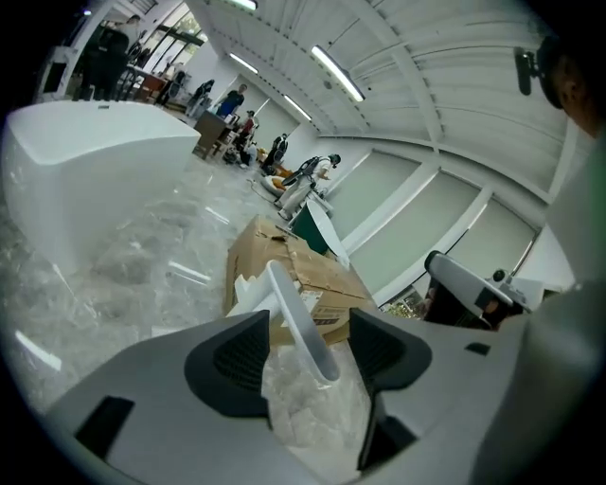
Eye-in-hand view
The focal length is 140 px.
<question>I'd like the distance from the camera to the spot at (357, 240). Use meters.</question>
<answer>2.079 m</answer>
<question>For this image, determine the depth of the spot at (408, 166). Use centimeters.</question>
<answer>207.2 cm</answer>
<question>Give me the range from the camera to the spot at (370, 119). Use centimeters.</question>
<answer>248.7 cm</answer>
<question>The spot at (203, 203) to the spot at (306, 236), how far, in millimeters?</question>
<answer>1310 mm</answer>
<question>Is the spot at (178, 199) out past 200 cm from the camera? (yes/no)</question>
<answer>No</answer>
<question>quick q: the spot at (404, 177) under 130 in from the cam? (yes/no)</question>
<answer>Yes</answer>
